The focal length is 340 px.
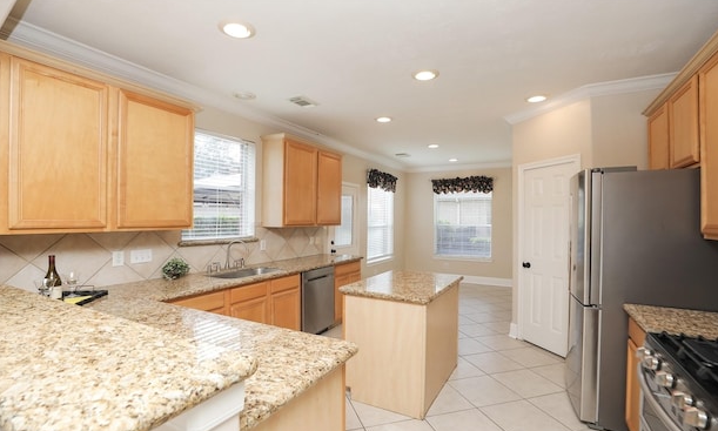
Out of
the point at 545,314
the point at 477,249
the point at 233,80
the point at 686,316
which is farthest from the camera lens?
the point at 477,249

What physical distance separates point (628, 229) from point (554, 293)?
5.15 ft

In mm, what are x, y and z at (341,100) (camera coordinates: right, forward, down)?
(-178, 3444, -1148)

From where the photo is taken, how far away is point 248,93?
3.24 meters

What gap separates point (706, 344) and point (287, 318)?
2.92m

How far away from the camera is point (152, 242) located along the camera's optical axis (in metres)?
2.84

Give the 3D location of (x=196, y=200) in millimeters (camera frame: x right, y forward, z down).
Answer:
(-1555, 3278, -146)

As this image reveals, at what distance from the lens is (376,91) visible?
3.18 m

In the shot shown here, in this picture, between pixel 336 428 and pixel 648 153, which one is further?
pixel 648 153

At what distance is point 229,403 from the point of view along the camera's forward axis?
25.3 inches

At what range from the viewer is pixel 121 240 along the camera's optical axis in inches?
103

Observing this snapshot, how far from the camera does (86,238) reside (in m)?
2.42

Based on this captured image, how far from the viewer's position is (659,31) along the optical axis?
7.17 feet

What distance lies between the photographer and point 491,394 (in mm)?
2737

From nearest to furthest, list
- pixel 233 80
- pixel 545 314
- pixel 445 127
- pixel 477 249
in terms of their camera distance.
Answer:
pixel 233 80, pixel 545 314, pixel 445 127, pixel 477 249

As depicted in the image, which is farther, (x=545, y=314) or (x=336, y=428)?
(x=545, y=314)

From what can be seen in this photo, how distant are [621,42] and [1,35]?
393cm

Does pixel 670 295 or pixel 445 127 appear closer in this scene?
pixel 670 295

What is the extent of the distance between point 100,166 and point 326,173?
2.59 metres

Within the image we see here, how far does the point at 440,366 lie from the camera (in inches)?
108

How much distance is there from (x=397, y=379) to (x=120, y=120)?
8.47 feet

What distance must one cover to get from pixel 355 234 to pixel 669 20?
4.51m

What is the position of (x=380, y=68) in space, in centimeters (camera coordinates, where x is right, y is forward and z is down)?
(16, 271, -115)
